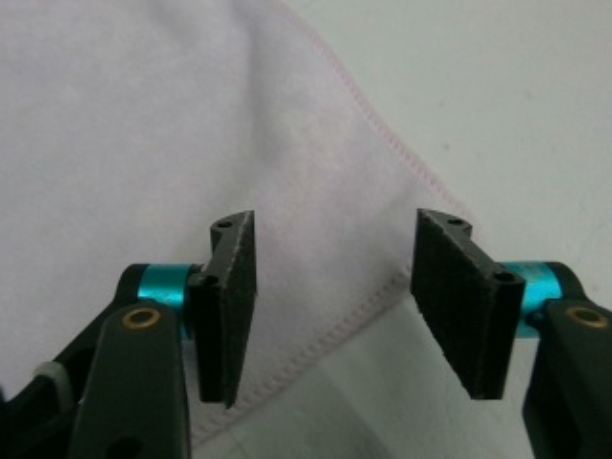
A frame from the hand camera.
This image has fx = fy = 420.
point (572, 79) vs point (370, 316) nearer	Point (370, 316).
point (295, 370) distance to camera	104 millimeters.
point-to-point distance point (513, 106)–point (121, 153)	133 millimeters.
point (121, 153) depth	135 millimeters.
